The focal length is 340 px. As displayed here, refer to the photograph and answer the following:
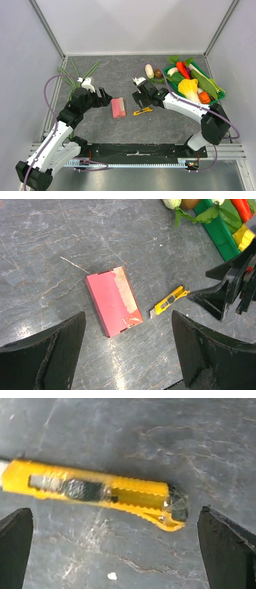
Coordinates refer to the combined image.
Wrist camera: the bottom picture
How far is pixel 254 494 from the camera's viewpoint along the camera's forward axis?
0.248m

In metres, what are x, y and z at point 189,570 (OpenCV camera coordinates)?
(0.047, 0.058, 0.263)

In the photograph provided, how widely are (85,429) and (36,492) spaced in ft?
0.177

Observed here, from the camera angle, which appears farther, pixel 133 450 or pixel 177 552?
pixel 177 552

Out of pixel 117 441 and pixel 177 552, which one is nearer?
pixel 117 441

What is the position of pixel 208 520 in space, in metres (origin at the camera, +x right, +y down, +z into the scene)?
(0.033, 0.011, 0.142)

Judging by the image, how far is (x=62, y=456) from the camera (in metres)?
0.231

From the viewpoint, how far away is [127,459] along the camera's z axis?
234 mm

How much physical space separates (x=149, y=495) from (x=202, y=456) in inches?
1.82

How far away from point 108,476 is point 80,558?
6.7 centimetres

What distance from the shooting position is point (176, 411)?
0.743 ft

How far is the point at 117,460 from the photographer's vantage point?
0.234 meters

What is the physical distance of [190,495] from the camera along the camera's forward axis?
0.805 feet

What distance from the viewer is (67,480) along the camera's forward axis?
0.226m

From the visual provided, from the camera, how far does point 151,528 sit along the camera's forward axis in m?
0.251

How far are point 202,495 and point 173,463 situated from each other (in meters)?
0.032

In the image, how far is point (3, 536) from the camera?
0.113 meters

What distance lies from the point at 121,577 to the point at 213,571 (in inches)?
5.39

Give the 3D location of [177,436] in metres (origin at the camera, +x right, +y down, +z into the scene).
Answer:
(0.033, -0.039, 0.232)

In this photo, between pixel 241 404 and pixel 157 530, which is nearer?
pixel 241 404

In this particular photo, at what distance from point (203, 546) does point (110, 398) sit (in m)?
0.120
